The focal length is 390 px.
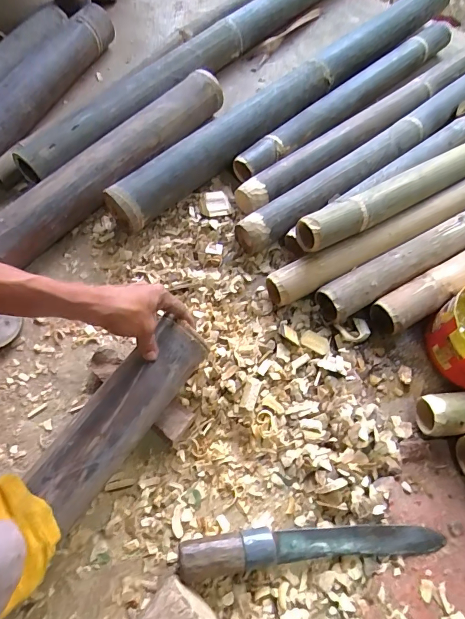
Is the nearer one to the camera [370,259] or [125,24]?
[370,259]

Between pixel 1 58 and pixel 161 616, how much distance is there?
904 millimetres

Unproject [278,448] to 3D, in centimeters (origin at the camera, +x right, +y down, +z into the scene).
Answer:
(6.1, 18.3, 51.8)

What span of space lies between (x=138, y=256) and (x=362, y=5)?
2.447ft

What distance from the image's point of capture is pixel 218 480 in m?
0.506

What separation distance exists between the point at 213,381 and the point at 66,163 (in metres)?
0.424

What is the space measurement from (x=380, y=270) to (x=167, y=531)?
450 millimetres

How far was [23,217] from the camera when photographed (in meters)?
0.590

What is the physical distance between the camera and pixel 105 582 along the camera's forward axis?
17.91 inches

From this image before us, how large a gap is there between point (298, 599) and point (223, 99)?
79.0 centimetres

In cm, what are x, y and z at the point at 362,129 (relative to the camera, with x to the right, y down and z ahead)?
(22.5, -31.2, 68.4)

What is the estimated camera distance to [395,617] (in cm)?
44.9

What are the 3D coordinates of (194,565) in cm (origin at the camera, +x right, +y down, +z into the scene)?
(-4.2, 27.9, 43.0)

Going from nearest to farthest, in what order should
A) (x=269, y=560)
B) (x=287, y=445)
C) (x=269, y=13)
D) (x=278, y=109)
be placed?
1. (x=269, y=560)
2. (x=287, y=445)
3. (x=278, y=109)
4. (x=269, y=13)

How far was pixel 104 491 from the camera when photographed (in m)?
0.494

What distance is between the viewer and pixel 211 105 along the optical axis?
0.706 metres

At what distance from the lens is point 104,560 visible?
18.24 inches

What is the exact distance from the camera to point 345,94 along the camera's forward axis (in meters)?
0.718

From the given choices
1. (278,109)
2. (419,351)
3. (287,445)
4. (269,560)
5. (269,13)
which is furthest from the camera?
(269,13)

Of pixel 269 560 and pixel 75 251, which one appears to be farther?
pixel 75 251

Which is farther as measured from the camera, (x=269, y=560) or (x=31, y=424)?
(x=31, y=424)

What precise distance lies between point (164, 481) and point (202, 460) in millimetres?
53

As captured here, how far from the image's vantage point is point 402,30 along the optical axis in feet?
2.520
